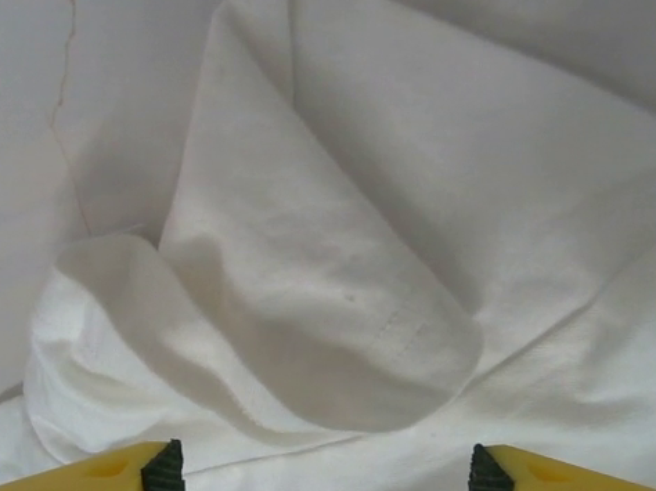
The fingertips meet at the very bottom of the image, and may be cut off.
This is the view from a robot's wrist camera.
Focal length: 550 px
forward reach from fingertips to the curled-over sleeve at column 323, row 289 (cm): 5.3
